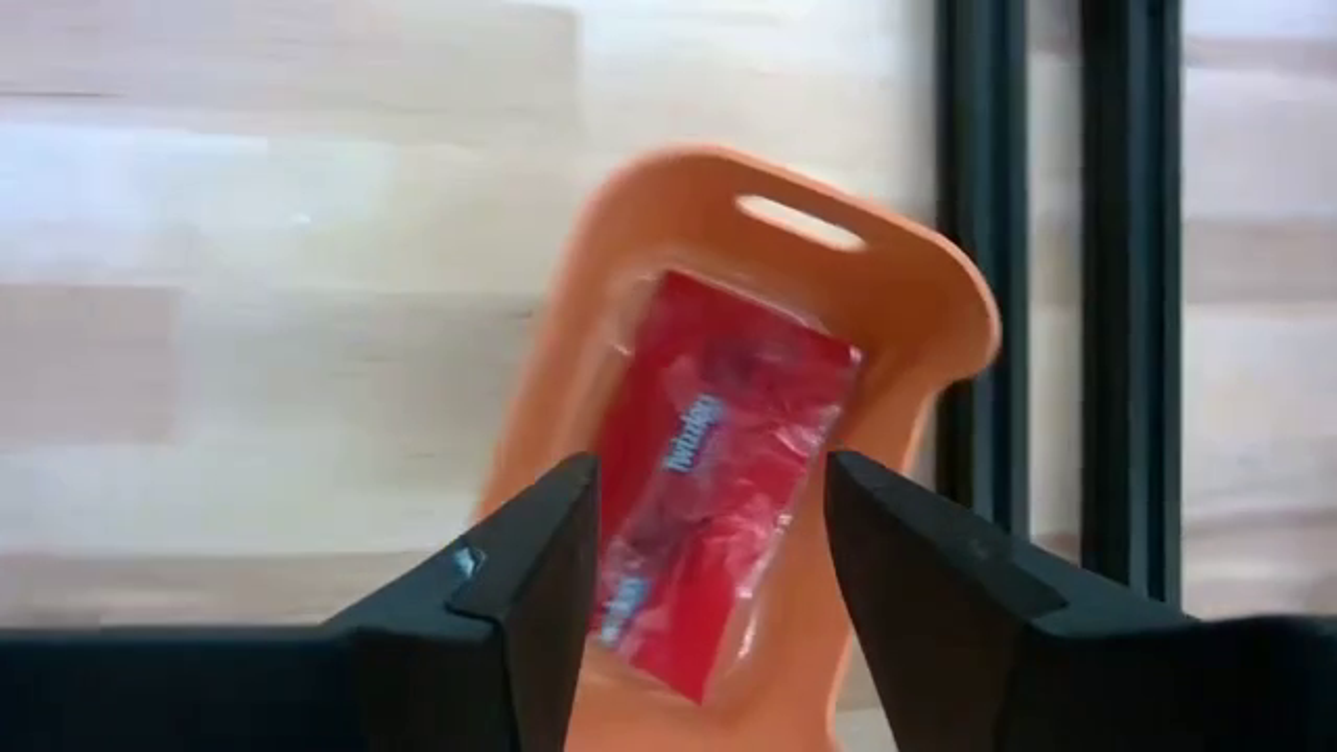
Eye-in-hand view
Along its longest axis, how long is the red wrapper at (736, 385)? Tell me briefly.
Answer:
I make the red wrapper at (736, 385) about 10.1 centimeters.
Does the red wrapper at (736, 385) measure less than 2.3 centimeters from side to side? True or false?
Answer:
False.
distance camera the orange bin at (893, 293)
Tell me briefly.
Answer:
Somewhere near 18.1 centimeters.
Quick check: how far is the orange bin at (893, 293) from the red wrapper at (736, 385)? Tell me briefly.
Answer:
They're about 4.8 centimeters apart.
